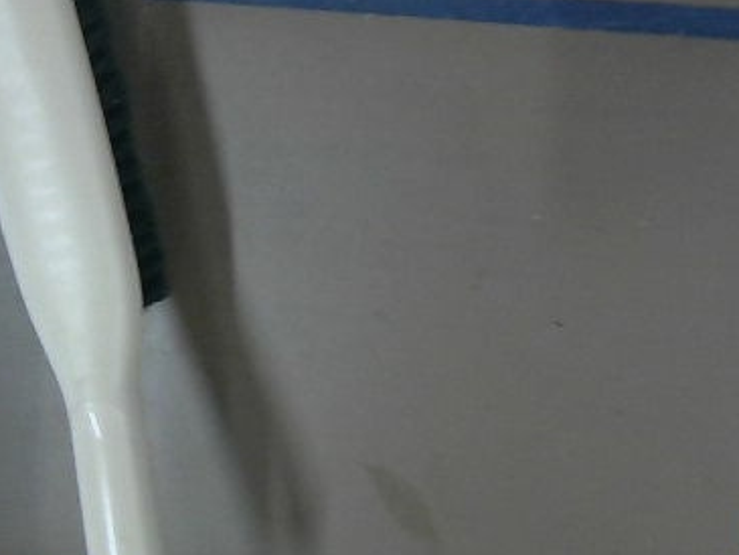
viewer distance to the spot at (x=513, y=553): 42.8 cm.
the spot at (x=150, y=146) distance from lens: 36.8 cm.
the spot at (x=1, y=470) or the spot at (x=219, y=1) farther away: The spot at (x=1, y=470).
the spot at (x=189, y=215) distance from viewpoint: 37.8 cm.
